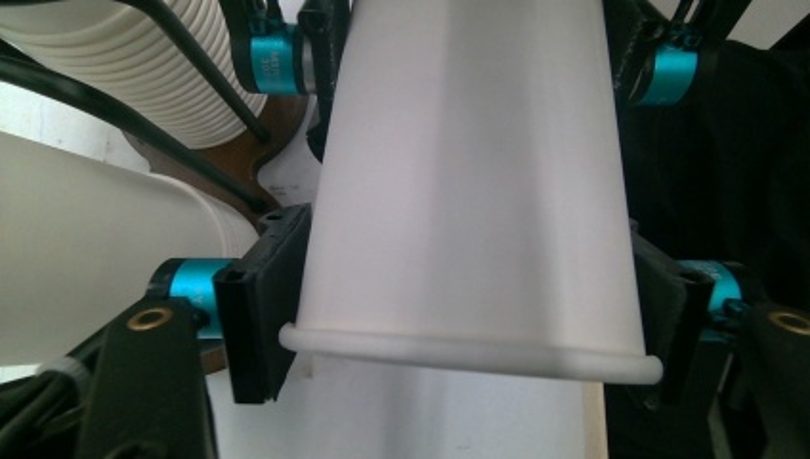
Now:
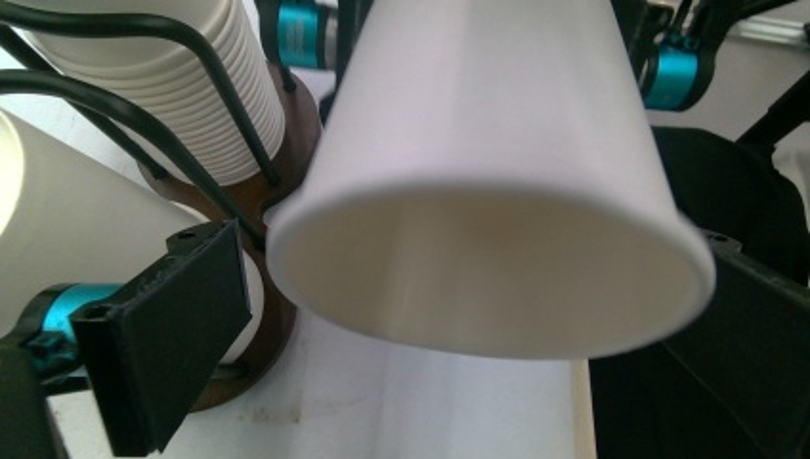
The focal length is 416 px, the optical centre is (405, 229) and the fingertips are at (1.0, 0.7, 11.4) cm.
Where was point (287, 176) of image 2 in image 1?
[277, 131]
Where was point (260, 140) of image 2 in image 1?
[241, 98]
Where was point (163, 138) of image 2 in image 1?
[123, 119]
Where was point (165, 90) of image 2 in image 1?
[123, 56]
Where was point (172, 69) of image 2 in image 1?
[125, 32]
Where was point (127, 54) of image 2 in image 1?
[74, 19]
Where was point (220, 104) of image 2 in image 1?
[188, 65]
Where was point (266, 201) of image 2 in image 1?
[259, 159]
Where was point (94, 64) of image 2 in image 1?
[40, 32]
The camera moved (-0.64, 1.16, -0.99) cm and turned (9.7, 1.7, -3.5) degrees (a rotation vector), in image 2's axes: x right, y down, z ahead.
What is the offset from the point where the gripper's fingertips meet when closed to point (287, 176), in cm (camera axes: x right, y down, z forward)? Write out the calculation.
Match in image 1: (277, 131)
Lens distortion: small
Corrected for the turn = (277, 131) rotated by (-9.7, -1.7, 3.5) degrees = (271, 195)
Parallax in y = 195 − 176 = 19 px
Pixels from centre = 195 − 229 = -34 px
Depth = (focal length × move down − pixels from centre × move ahead) / parallax = (416 × 1.16 − (-34) × (-0.99)) / 19 = (482.56 − 33.66) / 19 = 448.9 / 19 = 23.6 cm
Right of the camera = (x − centre x) × depth / focal length = (287 − 405) × 23.6 / 416 = -6.7 cm
Down from the camera = (y − centre y) × depth / focal length = (176 − 229) × 23.6 / 416 = -3.0 cm
From the fingertips = (right, down, depth) − fingertips = (-6.7, -3.0, 23.6) − (1.0, 0.7, 11.4) = (-7.7, -3.7, 12.2) cm
Would closing now pinch that exact spot? no
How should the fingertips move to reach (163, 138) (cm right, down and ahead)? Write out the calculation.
Match in image 1: (123, 119)
Lens distortion: small
Corrected for the turn = (123, 119) rotated by (-9.7, -1.7, 3.5) degrees = (119, 173)
Parallax in x = 119 − 163 = -44 px
Pixels from centre = 119 − 405 = -286 px
Depth = (focal length × move right − pixels from centre × move ahead) / parallax = (416 × (-0.64) − (-286) × (-0.99)) / (-44) = (-266.24 − 283.14) / (-44) = -549.38 / (-44) = 12.5 cm
Right of the camera = (x − centre x) × depth / focal length = (163 − 405) × 12.5 / 416 = -7.3 cm
Down from the camera = (y − centre y) × depth / focal length = (138 − 229) × 12.5 / 416 = -2.7 cm
From the fingertips = (right, down, depth) − fingertips = (-7.3, -2.7, 12.5) − (1.0, 0.7, 11.4) = (-8.3, -3.4, 1.1) cm
Would closing now pinch that exact spot? no
